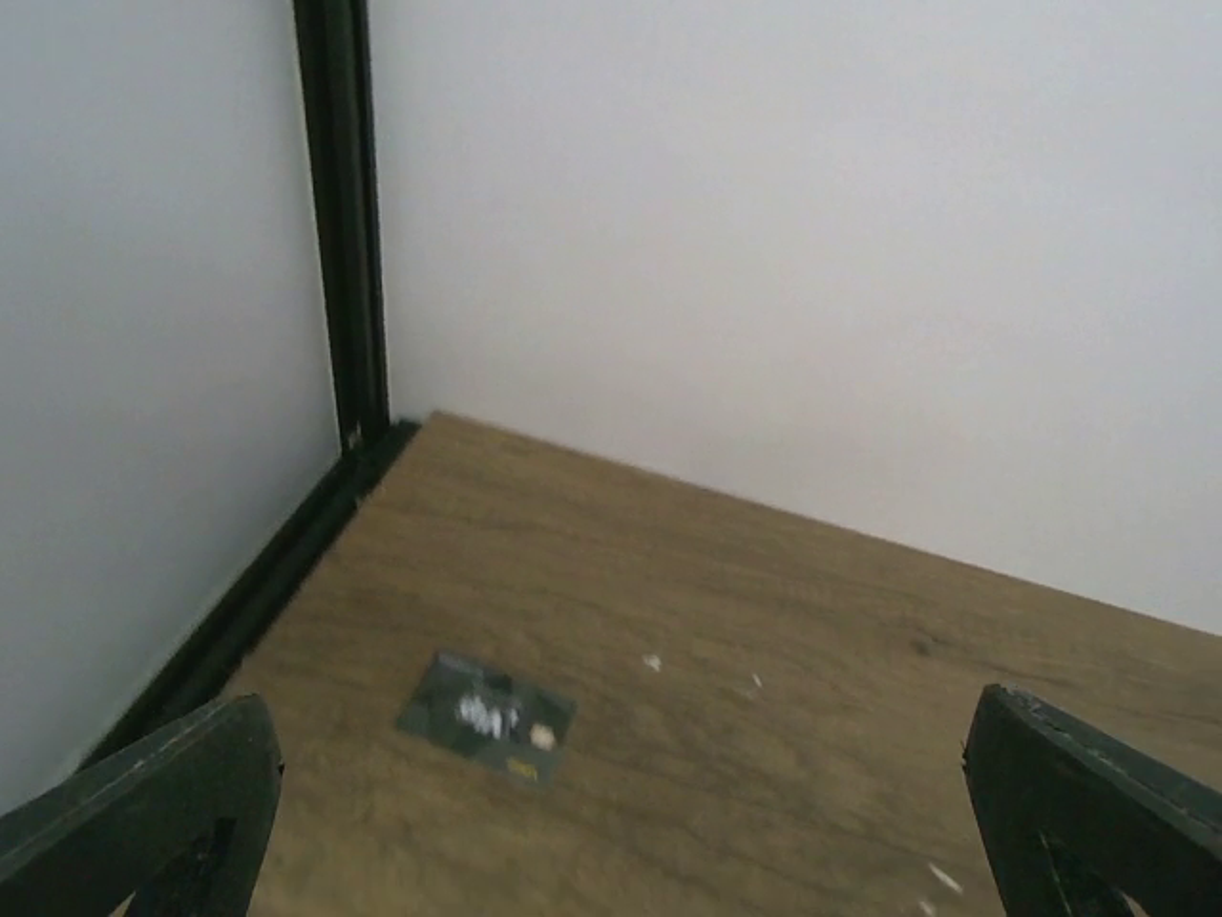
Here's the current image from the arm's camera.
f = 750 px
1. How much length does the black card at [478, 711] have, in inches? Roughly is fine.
I'd put the black card at [478, 711] at 3 in.
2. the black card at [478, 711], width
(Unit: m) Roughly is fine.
Around 0.05 m, I'd say.
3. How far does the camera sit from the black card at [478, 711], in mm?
The black card at [478, 711] sits about 401 mm away.
